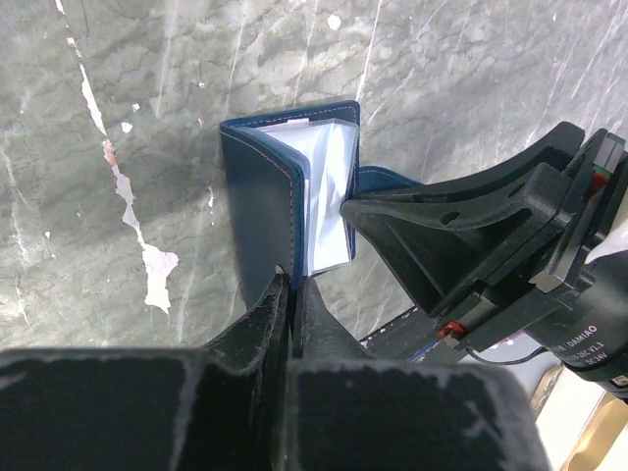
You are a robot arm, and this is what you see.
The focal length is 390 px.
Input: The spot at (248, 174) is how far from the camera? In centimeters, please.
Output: 15.5
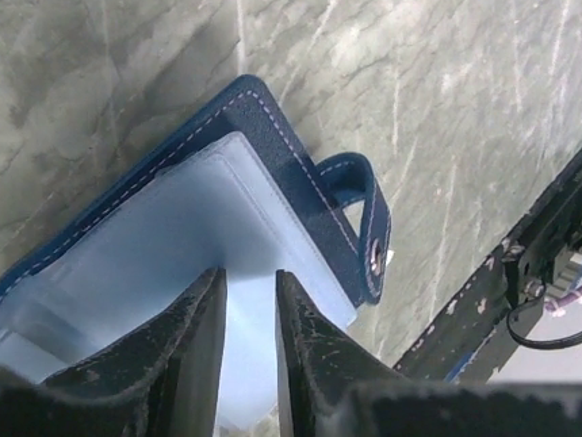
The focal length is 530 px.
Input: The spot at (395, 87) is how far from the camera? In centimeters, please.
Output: 20.7
